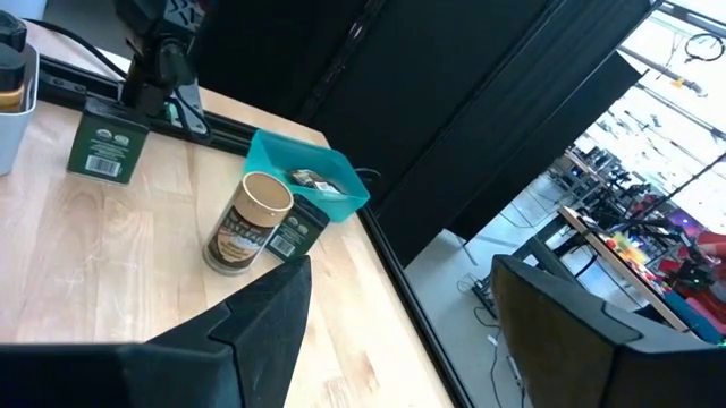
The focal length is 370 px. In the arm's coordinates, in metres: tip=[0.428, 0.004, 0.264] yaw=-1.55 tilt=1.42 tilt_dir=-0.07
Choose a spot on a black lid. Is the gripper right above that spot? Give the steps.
Black lid: at (11, 58)
Spot straight below the gripper: below the picture
Error right in the picture ≈ -0.267 m
Error up in the picture ≈ 0.230 m
Picture right, in the arm's axes = (cos(yaw), sin(yaw)) = (cos(-1.55), sin(-1.55)) = (0.021, -1.000)
Picture up, in the arm's axes = (-sin(yaw), cos(yaw)) = (1.000, 0.021)
Move = error right × picture right + error up × picture up = -0.267 × (0.021, -1.000) + 0.230 × (1.000, 0.021) = (0.224, 0.272) m
New position = tip + move = (0.428, 0.004) + (0.224, 0.272) = (0.652, 0.276) m
Length of the move = √(0.224² + 0.272²) = 0.352 m
Lined up (within 0.02 m)? 0.352 ≥ 0.02, so no
